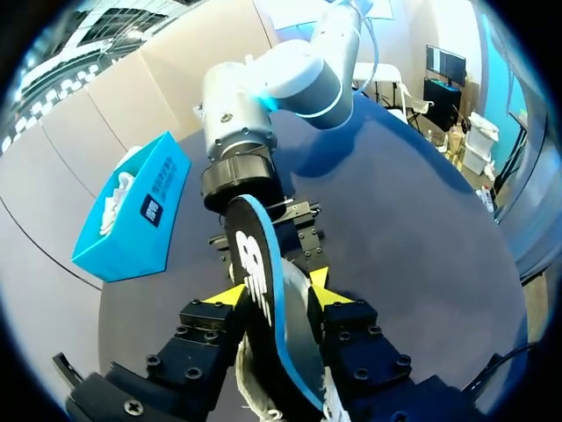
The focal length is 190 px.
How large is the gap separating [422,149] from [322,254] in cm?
35.9

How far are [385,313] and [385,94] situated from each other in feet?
6.79

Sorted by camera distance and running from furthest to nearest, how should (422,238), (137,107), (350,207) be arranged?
(137,107), (350,207), (422,238)

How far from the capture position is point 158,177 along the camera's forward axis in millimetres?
359

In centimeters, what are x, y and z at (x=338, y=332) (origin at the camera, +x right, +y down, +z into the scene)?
(2.6, 5.2, 6.8)

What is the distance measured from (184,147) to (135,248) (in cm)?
54.9

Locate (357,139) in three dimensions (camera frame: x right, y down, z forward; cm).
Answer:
(18.2, -17.6, 37.7)

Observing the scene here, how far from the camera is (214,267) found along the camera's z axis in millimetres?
284

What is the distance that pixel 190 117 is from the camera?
197.3cm

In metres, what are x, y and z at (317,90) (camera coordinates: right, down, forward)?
(0.051, -0.164, 0.202)

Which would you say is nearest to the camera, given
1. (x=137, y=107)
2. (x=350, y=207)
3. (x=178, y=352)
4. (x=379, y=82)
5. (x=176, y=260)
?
(x=178, y=352)

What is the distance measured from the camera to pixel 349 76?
9.27 inches

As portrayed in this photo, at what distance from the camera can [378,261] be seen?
21.8 cm

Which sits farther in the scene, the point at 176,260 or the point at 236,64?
the point at 176,260

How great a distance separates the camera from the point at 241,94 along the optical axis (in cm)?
20.9

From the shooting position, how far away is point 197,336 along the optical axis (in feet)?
0.21

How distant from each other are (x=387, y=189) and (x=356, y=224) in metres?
0.09

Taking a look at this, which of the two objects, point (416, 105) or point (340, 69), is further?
point (416, 105)

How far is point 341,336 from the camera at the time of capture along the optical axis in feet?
0.21

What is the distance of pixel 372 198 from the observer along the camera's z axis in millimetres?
277

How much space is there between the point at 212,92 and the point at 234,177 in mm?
180

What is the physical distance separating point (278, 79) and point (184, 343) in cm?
26.2

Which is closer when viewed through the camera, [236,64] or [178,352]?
[178,352]
